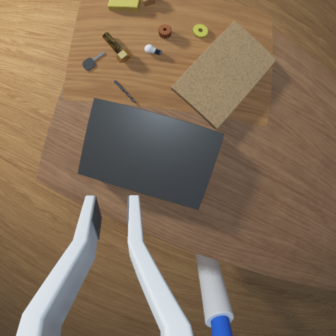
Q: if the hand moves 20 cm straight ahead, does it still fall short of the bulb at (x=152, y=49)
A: yes
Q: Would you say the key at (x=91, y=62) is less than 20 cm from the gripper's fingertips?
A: no
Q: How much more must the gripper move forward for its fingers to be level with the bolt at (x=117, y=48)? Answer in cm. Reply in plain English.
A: Depth-wise, along the approach, the bolt at (x=117, y=48) lies in front of the fingers by 35 cm.
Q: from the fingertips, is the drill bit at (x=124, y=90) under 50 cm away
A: yes
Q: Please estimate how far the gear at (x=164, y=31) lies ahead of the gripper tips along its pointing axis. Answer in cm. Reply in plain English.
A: The forward offset of the gear at (x=164, y=31) from the gripper's fingertips along the tool axis is 35 cm.
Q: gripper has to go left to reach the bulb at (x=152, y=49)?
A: no
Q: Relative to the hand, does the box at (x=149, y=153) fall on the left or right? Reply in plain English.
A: With respect to the fingers, the box at (x=149, y=153) is located on the right.
